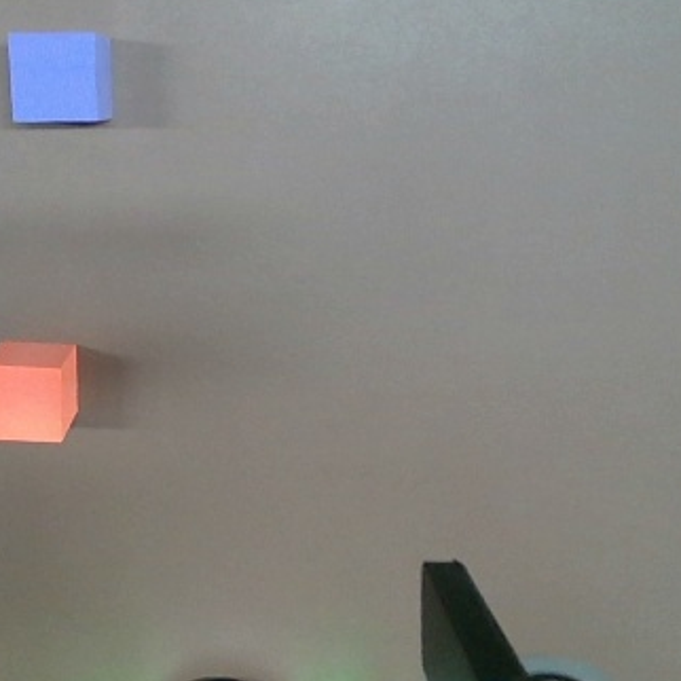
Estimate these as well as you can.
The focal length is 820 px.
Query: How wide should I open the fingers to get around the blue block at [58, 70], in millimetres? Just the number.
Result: 69
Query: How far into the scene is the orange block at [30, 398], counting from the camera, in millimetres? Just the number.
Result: 620
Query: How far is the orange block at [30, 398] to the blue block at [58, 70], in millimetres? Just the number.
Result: 243
